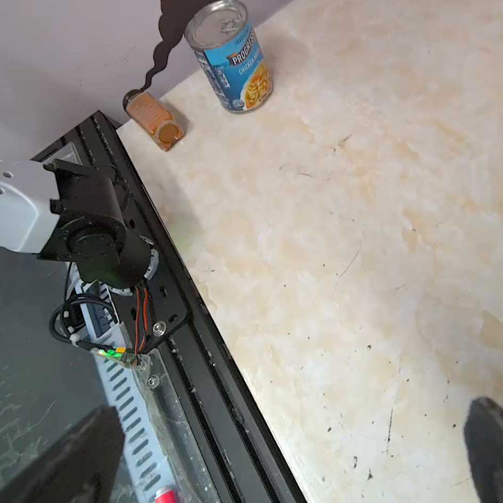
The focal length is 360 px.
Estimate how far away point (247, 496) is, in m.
0.32
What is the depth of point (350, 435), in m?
0.32
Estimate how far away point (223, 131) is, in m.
0.52
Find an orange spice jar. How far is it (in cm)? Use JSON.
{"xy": [156, 121], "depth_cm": 50.3}
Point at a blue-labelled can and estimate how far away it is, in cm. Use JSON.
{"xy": [235, 58], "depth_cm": 45.1}
